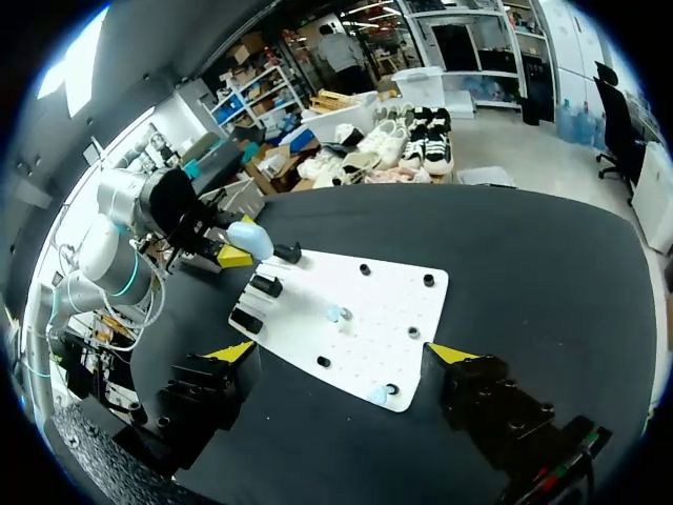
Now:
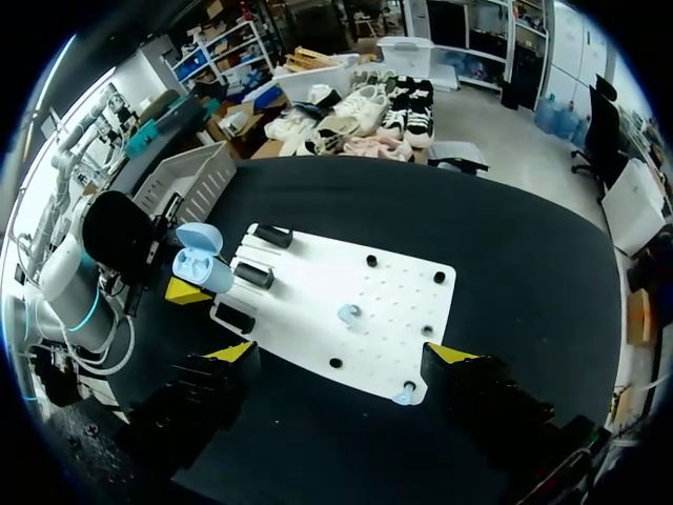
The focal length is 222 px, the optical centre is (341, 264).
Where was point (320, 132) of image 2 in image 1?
[344, 168]
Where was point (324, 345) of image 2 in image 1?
[317, 346]
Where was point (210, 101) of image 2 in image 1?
[250, 144]
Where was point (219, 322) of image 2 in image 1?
[233, 325]
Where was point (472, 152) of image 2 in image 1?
[501, 176]
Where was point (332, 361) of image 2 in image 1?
[321, 360]
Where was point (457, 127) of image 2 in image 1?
[483, 153]
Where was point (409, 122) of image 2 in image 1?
[427, 151]
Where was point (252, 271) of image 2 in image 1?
[265, 282]
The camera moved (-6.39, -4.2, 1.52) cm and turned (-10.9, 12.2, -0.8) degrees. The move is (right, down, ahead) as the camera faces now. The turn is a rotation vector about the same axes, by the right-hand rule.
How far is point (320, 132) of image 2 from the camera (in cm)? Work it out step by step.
In image 1: (344, 168)
Lens distortion: too large to triangulate
Depth by eye: about 64.0 cm
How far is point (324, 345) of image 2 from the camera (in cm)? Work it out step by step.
In image 1: (317, 346)
Lens distortion: small
Corrected for the turn = (317, 346) rotated by (10.9, -12.2, 0.8) degrees = (269, 302)
Disparity in x = 269 - 324 = -55 px
Pixels from centre = 269 - 341 = -72 px
Depth = (focal length * move right - pixels from centre * move ahead) / disparity = (222 * (-6.39) - (-72) * 1.52) / (-55) = (-1418.58 - (-109.44)) / (-55) = -1309.14 / (-55) = 23.8 cm
